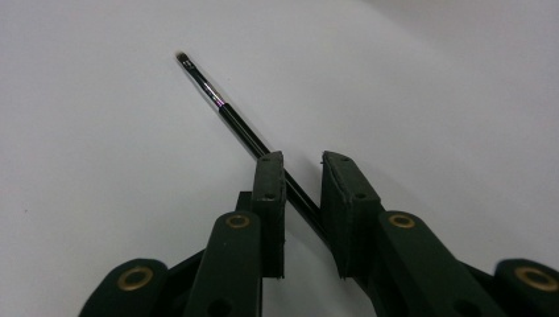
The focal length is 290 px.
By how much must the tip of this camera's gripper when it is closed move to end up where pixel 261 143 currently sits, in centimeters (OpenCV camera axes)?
(-1.6, -1.3, 0.6)

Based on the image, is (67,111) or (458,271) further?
(67,111)

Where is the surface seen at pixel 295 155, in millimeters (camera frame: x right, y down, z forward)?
(7, -1, 117)

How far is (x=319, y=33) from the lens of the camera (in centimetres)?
13.9

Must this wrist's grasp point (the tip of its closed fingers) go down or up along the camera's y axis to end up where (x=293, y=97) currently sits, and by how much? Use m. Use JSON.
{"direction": "up", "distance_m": 0.033}

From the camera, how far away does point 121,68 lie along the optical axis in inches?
5.10

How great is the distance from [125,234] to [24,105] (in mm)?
75

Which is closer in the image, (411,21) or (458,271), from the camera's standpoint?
(458,271)

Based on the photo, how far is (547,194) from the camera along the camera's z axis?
0.375ft

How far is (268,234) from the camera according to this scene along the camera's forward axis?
0.221 ft

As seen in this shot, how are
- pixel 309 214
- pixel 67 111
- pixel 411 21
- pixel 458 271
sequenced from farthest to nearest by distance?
pixel 411 21, pixel 67 111, pixel 309 214, pixel 458 271

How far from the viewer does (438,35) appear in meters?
0.140

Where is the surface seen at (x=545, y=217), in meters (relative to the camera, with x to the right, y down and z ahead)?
(0.104, 0.023, 0.111)

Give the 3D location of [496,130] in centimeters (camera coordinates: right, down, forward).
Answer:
(9.5, -1.2, 12.3)

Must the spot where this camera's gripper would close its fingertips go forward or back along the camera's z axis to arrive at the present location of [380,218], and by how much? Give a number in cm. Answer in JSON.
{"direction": "back", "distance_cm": 4.7}

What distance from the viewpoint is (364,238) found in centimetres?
6.8

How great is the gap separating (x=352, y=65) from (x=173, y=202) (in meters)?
0.099

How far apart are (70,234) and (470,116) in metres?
0.169

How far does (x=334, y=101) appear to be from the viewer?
126 mm

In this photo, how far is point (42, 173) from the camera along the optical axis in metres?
0.112

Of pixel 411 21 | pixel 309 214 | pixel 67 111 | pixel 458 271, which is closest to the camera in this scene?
pixel 458 271

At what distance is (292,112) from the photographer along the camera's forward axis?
0.124 m

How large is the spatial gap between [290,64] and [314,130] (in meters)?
0.035

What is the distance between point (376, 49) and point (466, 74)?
0.043 m

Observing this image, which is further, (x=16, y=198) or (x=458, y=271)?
(x=16, y=198)

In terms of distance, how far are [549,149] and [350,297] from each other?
0.106 meters

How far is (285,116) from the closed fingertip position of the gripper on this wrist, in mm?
27
